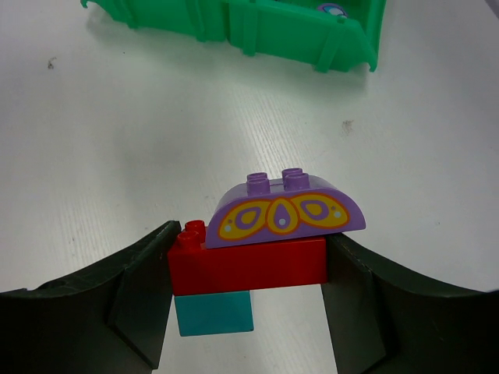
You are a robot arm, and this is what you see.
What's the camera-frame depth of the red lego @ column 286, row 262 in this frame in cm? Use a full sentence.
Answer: Relative to the camera, the red lego @ column 286, row 262 sits at a depth of 12.1 cm.
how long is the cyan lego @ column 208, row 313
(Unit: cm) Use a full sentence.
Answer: In the real world, the longest dimension of the cyan lego @ column 208, row 313 is about 3.1 cm.
